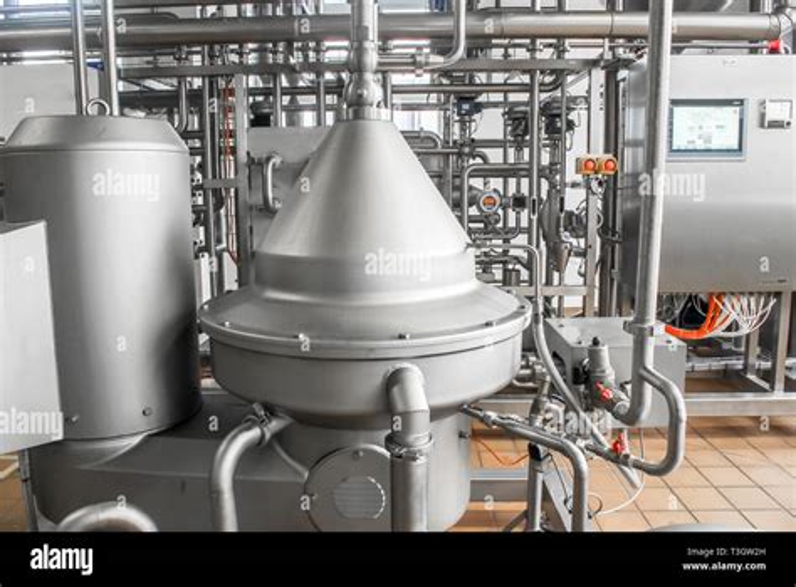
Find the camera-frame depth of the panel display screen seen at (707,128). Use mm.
4253
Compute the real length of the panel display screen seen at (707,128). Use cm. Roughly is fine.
32
